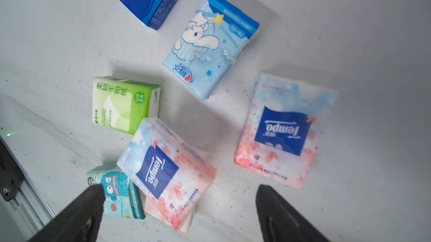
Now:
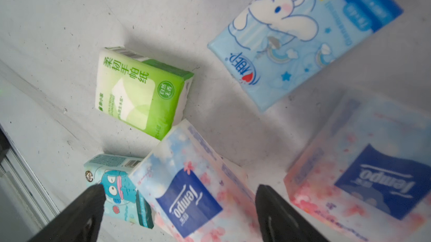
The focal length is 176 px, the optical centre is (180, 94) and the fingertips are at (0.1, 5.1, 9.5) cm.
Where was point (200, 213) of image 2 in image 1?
[165, 175]
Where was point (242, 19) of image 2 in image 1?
[178, 43]
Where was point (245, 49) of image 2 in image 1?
[182, 60]
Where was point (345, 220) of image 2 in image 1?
[268, 166]
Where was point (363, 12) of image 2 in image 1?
[239, 28]
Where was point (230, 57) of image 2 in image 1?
[175, 67]
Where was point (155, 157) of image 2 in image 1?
[133, 142]
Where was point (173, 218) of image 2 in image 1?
[149, 184]
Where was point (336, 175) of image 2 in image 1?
[253, 133]
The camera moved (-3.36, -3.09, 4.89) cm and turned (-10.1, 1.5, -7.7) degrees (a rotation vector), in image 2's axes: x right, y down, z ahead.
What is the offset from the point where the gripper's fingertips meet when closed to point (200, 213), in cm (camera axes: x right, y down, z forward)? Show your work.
In image 1: (165, 175)
Lens distortion: small
With the camera's turn undone = (165, 175) rotated by (10.1, -1.5, 7.7) degrees = (153, 137)
Parallax in y = 137 - 213 = -76 px
Pixels from centre = 137 - 94 = 43 px
Depth = (focal length * move down - pixels from centre * move ahead) / parallax = (176 * (-3.09) - 43 * 4.89) / (-76) = (-543.84 - 210.27) / (-76) = -754.11 / (-76) = 9.9 cm
Right of the camera: about 1.1 cm
Down from the camera: about 6.2 cm
From the fingertips = (right, down, depth) - fingertips = (1.1, 6.2, 9.9) - (0.1, 5.1, 9.5) = (1.0, 1.1, 0.4) cm
Between the fingers? maybe
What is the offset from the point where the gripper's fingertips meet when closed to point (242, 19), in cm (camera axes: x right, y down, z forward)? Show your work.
In image 1: (178, 43)
Lens distortion: small
With the camera's turn undone = (178, 43) rotated by (10.1, -1.5, 7.7) degrees = (183, 7)
Parallax in x = 183 - 242 = -59 px
Pixels from centre = 183 - 180 = 3 px
Depth = (focal length * move right - pixels from centre * move ahead) / parallax = (176 * (-3.36) - 3 * 4.89) / (-59) = (-591.36 - 14.67) / (-59) = -606.03 / (-59) = 10.3 cm
Right of the camera: about 3.7 cm
Down from the camera: about -4.1 cm
From the fingertips = (right, down, depth) - fingertips = (3.7, -4.1, 10.3) - (0.1, 5.1, 9.5) = (3.6, -9.2, 0.8) cm
Between the fingers? no
